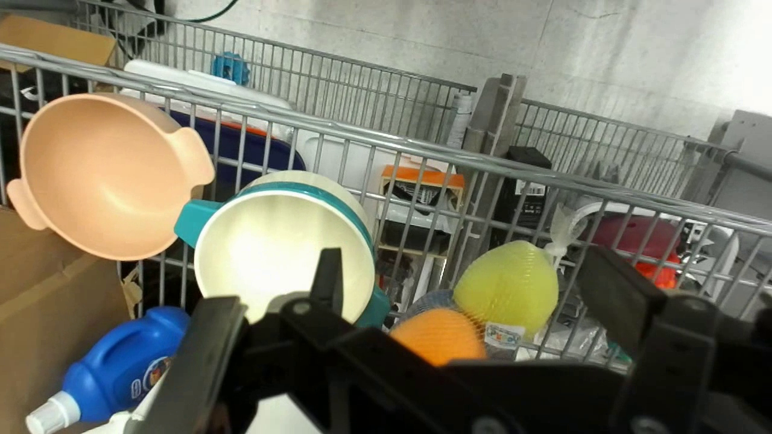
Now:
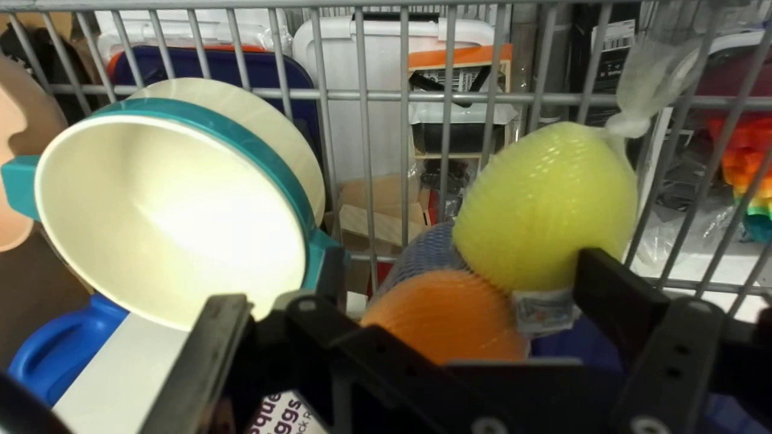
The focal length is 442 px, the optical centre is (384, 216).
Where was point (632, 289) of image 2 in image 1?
on the gripper
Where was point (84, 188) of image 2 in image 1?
[228, 229]
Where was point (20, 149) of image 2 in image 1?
[193, 196]
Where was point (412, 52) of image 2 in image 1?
[389, 164]
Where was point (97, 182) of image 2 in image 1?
[235, 226]
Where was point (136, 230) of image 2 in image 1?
[244, 263]
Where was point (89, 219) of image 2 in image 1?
[222, 250]
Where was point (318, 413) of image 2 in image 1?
on the gripper
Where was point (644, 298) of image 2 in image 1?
on the gripper
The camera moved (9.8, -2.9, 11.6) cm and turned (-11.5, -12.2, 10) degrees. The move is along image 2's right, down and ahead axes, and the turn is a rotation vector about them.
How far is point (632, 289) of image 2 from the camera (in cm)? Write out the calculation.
Match in image 1: it moves with the camera, so can't triangulate
Depth by eye ≈ 12.9 cm
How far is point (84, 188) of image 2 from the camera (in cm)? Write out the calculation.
Match in image 1: (228, 229)
Lens distortion: small
Without the rotation = (228, 229) rotated by (11.5, 12.2, -10) degrees = (324, 159)
Parallax in x = 324 − 84 = 240 px
Pixels from centre = 324 − 384 = -60 px
Depth = (focal length × move right − pixels from centre × move ahead) / parallax = (442 × 9.8 − (-60) × 11.6) / 240 = (4331.6 − (-696)) / 240 = 5027.6 / 240 = 20.9 cm
